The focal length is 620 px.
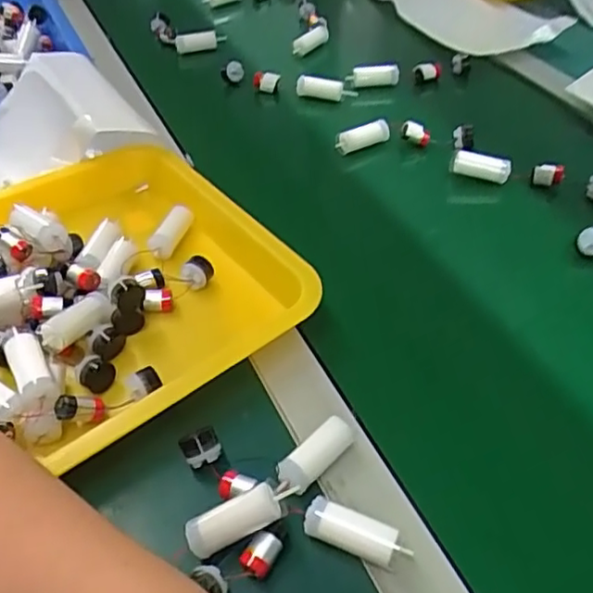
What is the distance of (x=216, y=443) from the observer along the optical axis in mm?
364

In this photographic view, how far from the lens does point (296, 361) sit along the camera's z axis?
0.42 meters

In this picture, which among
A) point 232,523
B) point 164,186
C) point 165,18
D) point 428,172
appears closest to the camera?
point 232,523

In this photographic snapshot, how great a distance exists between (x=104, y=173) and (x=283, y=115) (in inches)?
10.86

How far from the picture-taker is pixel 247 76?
741mm

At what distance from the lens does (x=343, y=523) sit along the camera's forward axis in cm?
32.7

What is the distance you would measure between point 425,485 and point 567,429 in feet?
0.57

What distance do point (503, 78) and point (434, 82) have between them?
82 millimetres

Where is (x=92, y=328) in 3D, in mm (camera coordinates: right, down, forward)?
(-138, 22, 421)

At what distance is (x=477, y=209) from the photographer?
0.62 m

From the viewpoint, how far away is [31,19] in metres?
0.77

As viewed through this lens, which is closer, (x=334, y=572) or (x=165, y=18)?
(x=334, y=572)

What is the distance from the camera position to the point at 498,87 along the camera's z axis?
2.435 feet

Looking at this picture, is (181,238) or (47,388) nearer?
(47,388)

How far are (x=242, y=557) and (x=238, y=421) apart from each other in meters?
0.09

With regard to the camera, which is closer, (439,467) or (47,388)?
(47,388)

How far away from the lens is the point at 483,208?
24.10 inches

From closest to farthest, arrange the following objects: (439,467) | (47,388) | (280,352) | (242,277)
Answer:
1. (47,388)
2. (280,352)
3. (242,277)
4. (439,467)

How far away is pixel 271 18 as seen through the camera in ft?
3.27

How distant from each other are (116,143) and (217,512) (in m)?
0.36

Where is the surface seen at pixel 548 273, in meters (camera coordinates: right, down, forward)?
(0.243, -0.022, 0.603)

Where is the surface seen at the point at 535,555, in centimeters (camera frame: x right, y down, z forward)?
(26.5, 28.7, 69.2)

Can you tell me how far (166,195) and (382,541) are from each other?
0.35 m
